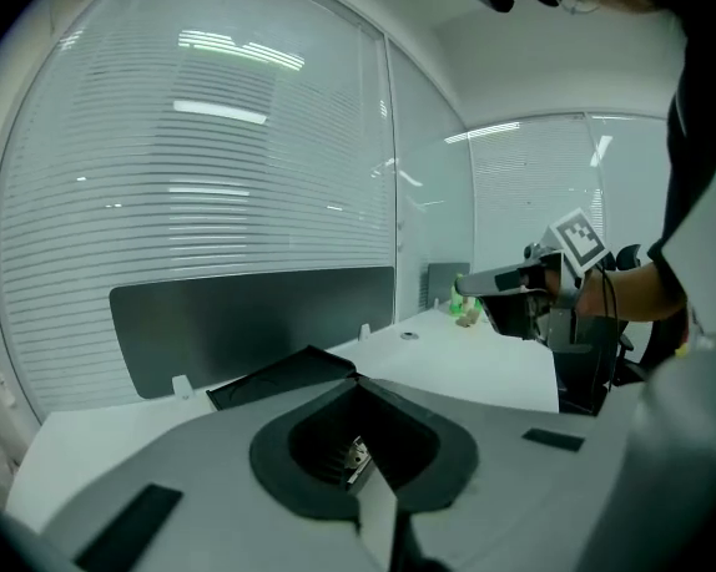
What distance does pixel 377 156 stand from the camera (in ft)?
2.09

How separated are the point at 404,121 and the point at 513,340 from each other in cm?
106.8

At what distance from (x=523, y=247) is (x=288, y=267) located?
5.816 ft

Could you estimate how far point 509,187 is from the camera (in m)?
1.26

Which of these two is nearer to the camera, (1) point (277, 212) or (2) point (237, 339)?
(2) point (237, 339)

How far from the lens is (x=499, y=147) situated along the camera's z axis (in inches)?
48.53

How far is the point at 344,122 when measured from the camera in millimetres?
520

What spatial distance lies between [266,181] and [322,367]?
17.75 inches

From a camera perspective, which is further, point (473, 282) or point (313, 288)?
point (313, 288)

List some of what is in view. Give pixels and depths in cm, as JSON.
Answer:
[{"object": "dark screen", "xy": [250, 322], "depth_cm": 37.8}]

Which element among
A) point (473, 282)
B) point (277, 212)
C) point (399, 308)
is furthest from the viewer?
point (399, 308)

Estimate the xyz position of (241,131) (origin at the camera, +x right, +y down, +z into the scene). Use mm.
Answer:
(-275, -372, 327)

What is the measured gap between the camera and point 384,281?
688mm

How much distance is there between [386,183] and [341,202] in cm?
25.1

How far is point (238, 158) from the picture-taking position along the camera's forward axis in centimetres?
34.0

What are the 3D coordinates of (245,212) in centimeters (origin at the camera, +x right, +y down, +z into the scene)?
(-25.8, -17.0, 37.4)

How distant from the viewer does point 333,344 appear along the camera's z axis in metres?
0.56

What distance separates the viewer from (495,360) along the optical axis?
1.541ft
